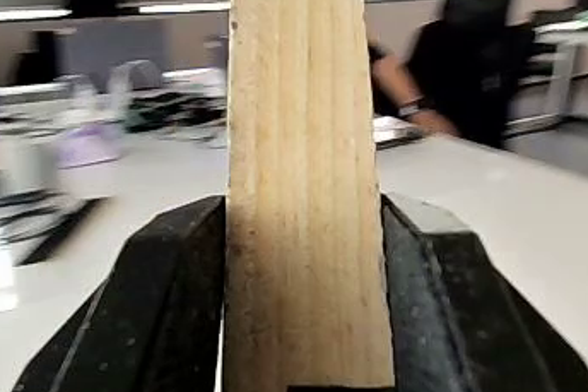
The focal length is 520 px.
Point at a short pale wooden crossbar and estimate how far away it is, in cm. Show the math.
Location: (305, 40)
Opposite edges: (227, 185), (376, 177)
Size in the image = √((376 − 227)² + (185 − 177)²) = 149 px
Real size ≈ 2.8 cm
Depth = focal length × real size / size in the image = 520 × 2.8 / 149 = 9.8 cm
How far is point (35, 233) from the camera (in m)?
0.695
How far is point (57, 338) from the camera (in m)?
0.062
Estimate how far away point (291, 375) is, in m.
0.085
